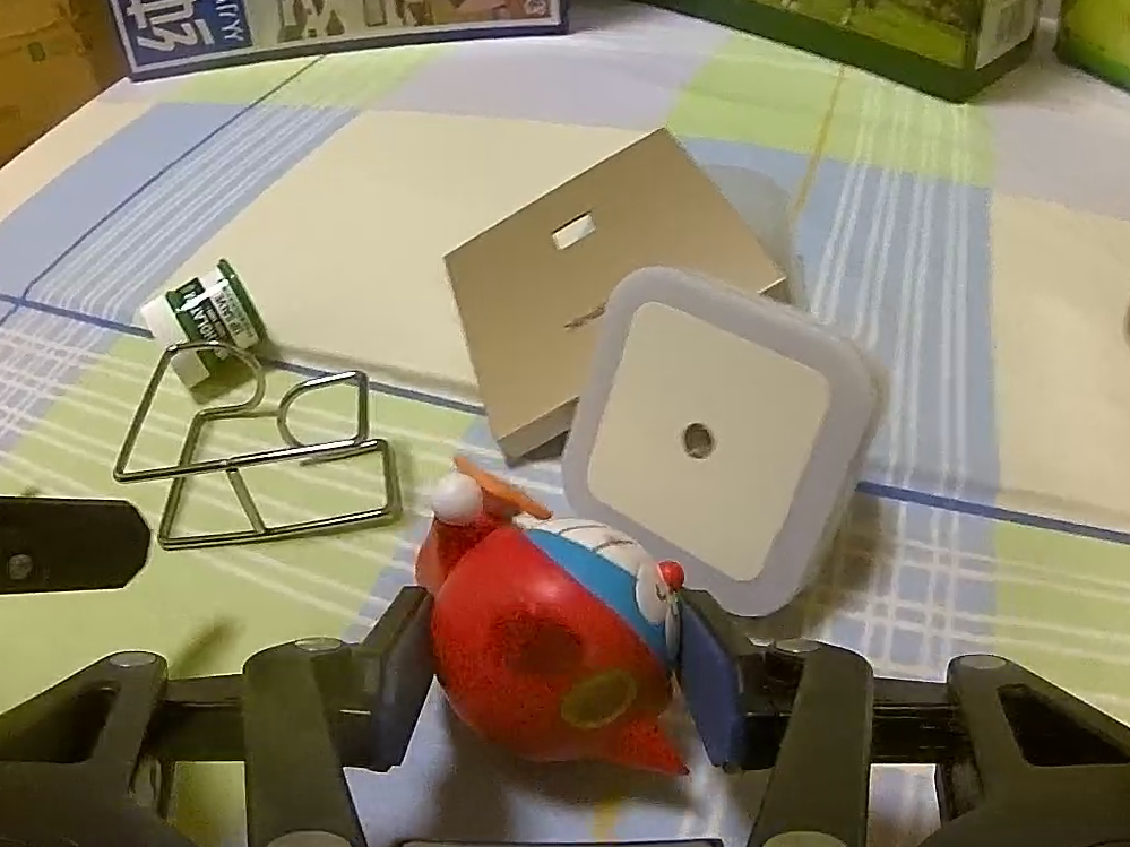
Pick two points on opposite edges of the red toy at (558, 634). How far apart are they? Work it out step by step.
Real size ~ 3.6 cm
Edge pixels: (506, 746), (608, 528)
Size in pixels = sqrt((608 - 506)**2 + (746 - 528)**2) = 241 px
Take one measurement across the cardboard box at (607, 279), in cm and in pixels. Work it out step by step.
Real size ~ 8.6 cm
Edge pixels: (473, 364), (729, 202)
Size in pixels = sqrt((729 - 473)**2 + (364 - 202)**2) = 303 px
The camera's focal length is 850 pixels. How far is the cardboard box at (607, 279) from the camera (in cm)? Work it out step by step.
Distance = focal length * real size / size in pixels = 850 * 8.6 / 303 = 24.1 cm
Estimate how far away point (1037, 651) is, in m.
0.17
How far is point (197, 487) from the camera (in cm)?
22.1
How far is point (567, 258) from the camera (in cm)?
24.6
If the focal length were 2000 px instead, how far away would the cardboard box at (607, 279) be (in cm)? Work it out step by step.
Distance = focal length * real size / size in pixels = 2000 * 8.6 / 303 = 56.8 cm
